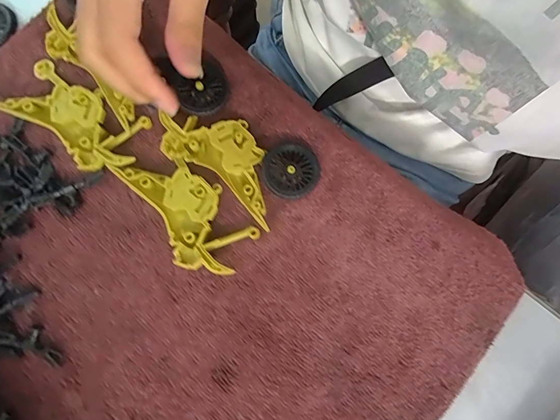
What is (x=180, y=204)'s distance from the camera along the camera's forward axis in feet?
0.759

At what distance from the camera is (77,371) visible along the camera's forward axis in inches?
8.91

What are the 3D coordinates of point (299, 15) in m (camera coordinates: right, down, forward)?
(0.021, -0.205, 0.360)

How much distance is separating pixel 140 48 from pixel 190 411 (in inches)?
8.42

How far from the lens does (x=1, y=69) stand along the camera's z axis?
25.4cm

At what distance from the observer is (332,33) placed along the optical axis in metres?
0.344

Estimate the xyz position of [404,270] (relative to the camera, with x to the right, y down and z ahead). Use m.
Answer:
(0.082, 0.039, 0.229)

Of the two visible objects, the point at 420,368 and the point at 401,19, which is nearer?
the point at 420,368

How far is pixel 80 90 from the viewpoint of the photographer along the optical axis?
0.786ft

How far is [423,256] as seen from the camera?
0.748 feet

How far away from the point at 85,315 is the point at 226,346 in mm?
95

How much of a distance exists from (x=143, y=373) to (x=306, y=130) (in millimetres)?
192

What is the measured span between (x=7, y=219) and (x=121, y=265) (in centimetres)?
8.1

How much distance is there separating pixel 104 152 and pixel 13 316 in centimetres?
12.1

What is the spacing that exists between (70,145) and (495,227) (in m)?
0.500

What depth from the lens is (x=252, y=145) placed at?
235mm

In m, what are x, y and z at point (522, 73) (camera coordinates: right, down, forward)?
(0.168, -0.094, 0.234)

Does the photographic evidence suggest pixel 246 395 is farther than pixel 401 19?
No

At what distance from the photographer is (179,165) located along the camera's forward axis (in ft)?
0.761

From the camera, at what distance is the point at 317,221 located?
236 millimetres
